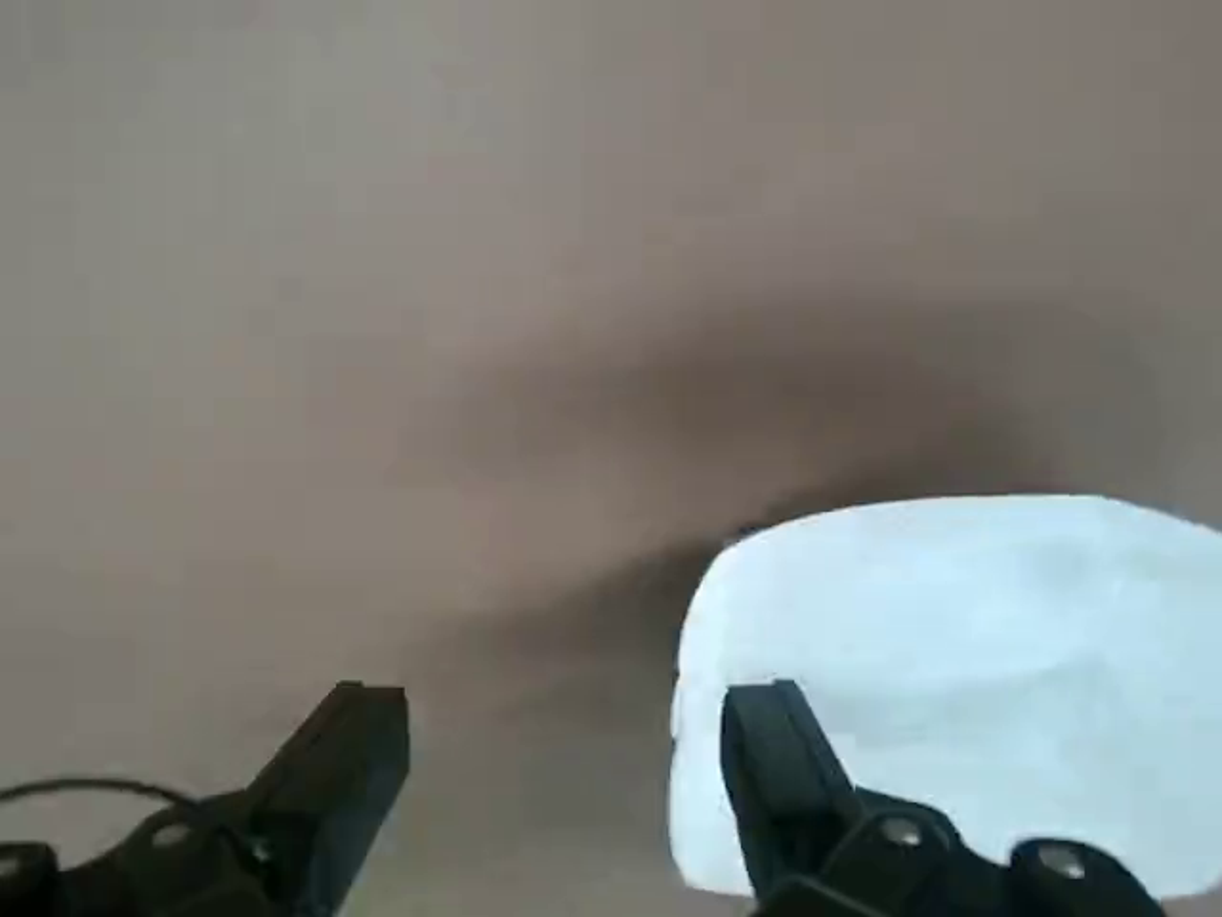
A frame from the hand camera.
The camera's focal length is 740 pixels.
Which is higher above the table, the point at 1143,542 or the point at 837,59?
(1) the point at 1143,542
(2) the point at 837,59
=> (1)
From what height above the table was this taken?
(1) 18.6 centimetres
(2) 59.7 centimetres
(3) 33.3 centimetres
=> (1)
